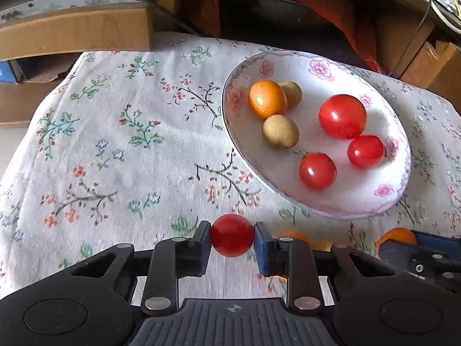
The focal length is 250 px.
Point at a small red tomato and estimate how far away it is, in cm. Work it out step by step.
Position in the image: (232, 235)
Edge pixels: (233, 214), (233, 257)
Size in pixels = 257 - 214 = 43 px
True size: about 2.6 cm
Distance from the camera = focal length * true size / size in pixels = 250 * 2.6 / 43 = 15.1 cm
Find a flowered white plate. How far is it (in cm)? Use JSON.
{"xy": [336, 202], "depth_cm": 18.5}
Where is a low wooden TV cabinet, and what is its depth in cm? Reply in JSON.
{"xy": [59, 29], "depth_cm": 21.0}
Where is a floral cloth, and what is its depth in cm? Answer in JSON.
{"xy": [116, 151], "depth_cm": 18.8}
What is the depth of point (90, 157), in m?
0.180
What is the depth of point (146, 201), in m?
0.174
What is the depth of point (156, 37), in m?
0.272
